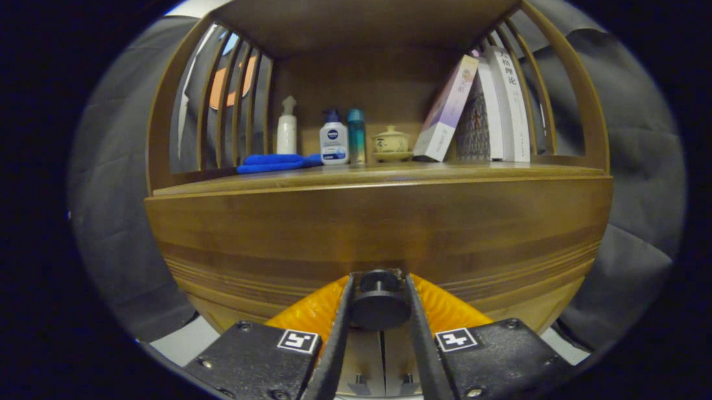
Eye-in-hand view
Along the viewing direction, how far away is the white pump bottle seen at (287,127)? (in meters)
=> Depth: 0.423 meters.
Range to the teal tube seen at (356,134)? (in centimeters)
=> Approximately 43.0 centimeters.
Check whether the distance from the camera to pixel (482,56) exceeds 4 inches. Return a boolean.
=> True
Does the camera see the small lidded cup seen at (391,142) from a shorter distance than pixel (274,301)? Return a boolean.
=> False
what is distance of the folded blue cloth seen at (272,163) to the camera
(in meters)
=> Roughly 0.343 meters.
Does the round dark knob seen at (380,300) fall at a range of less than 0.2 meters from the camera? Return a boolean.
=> True
